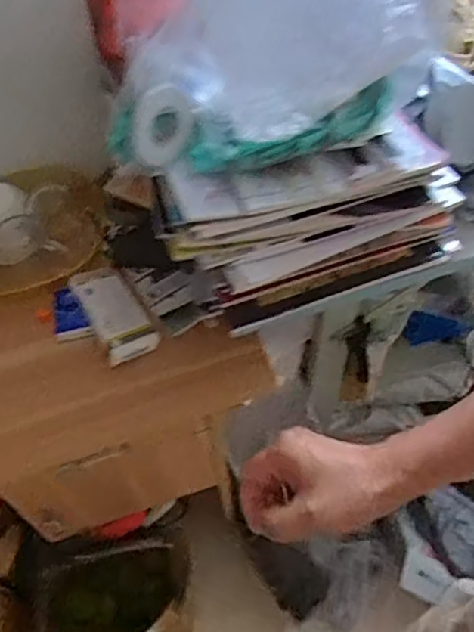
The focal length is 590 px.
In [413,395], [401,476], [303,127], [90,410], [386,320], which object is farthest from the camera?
[413,395]

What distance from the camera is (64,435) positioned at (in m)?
0.79

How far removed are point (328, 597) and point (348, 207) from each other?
0.83m

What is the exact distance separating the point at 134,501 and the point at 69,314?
1.279ft

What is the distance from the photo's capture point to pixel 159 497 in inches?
41.64

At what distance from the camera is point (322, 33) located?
0.58 meters

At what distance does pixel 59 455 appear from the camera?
2.615 feet

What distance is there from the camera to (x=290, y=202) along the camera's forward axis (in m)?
0.58

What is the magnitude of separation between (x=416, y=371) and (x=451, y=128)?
2.398ft

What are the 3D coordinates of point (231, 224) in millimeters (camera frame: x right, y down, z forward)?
(-6, -92, 574)

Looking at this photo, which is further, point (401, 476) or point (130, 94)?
point (130, 94)

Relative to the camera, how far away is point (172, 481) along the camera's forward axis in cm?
104.6

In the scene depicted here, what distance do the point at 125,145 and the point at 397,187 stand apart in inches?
11.53

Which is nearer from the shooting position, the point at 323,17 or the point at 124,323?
the point at 323,17

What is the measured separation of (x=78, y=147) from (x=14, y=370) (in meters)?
0.42

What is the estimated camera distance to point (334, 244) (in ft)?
2.13

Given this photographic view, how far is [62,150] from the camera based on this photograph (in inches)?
39.19

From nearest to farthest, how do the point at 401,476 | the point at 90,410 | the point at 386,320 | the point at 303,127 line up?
the point at 401,476, the point at 303,127, the point at 90,410, the point at 386,320

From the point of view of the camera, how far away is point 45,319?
81.5 centimetres

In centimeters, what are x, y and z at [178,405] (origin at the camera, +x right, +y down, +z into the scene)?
(-8.2, 11.9, 83.6)

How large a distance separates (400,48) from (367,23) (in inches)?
1.68

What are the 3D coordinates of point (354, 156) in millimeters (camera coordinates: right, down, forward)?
(126, -172, 618)

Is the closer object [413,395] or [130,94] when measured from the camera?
[130,94]
